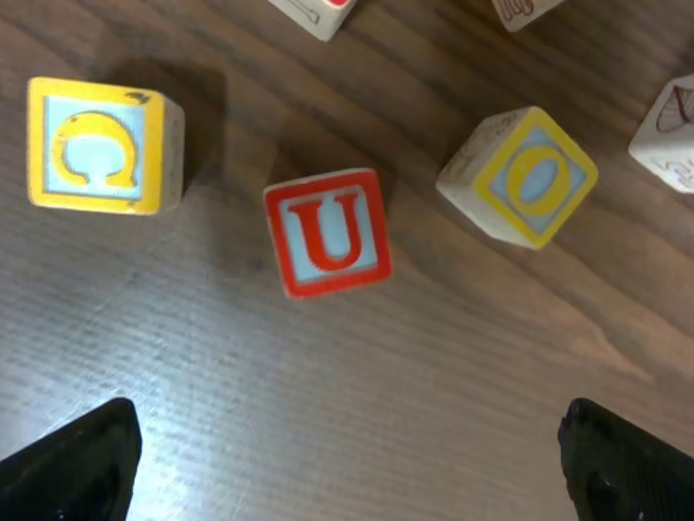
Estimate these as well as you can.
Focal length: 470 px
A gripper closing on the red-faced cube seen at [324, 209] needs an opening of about 0.030 m.
